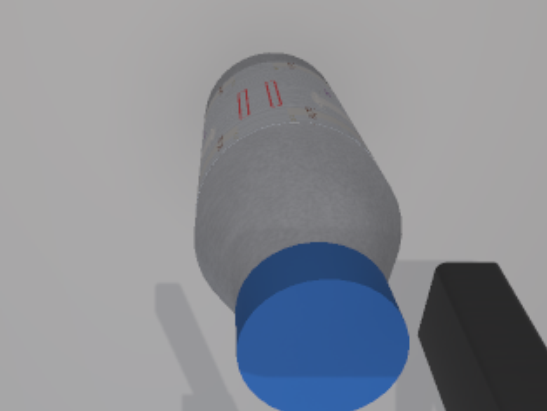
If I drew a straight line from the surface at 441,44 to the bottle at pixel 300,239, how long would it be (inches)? Roughly 5.4 inches.
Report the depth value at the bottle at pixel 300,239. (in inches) Depth: 4.6 inches.
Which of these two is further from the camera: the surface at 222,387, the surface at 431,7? Looks like the surface at 222,387.
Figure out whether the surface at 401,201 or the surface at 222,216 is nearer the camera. The surface at 222,216, by the look of it.
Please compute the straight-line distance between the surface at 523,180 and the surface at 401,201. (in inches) It's about 1.8 inches.
